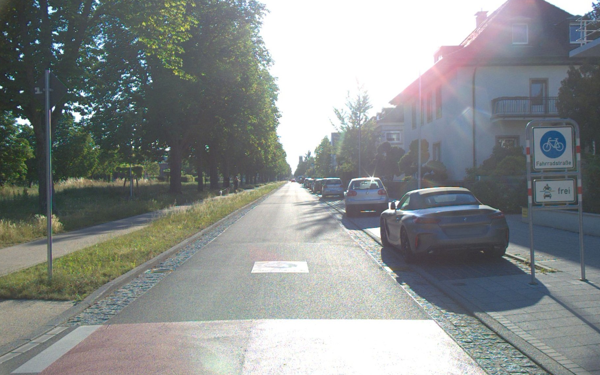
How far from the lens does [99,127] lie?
34.0 meters

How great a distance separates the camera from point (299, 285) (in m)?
7.86

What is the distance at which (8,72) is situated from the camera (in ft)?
63.1

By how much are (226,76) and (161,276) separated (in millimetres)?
28633

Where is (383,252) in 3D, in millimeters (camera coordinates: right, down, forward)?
(1811, 1338, 11520)

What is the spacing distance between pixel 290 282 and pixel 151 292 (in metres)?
2.03

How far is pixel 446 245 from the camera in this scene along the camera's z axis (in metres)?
9.24

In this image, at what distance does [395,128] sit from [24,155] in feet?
137

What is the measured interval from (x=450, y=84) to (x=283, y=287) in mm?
27262

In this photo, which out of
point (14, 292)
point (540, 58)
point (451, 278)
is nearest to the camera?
point (14, 292)

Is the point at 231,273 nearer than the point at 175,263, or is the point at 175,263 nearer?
the point at 231,273

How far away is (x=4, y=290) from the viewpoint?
7.09 metres

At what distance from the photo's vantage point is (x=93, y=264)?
9298mm

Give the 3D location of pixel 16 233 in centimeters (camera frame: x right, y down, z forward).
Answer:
(-697, 108, 1304)

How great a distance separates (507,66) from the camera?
101 ft

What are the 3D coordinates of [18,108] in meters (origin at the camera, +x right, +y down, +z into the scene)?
(-9.43, -2.52, 17.72)

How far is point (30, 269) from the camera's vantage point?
8882 millimetres

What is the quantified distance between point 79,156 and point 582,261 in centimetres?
7720

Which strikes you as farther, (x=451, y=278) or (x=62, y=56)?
(x=62, y=56)

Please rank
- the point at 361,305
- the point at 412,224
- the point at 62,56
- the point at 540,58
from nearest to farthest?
the point at 361,305, the point at 412,224, the point at 62,56, the point at 540,58

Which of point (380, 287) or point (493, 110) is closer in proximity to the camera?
point (380, 287)

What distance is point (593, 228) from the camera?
467 inches

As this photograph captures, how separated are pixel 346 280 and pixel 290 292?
120 centimetres
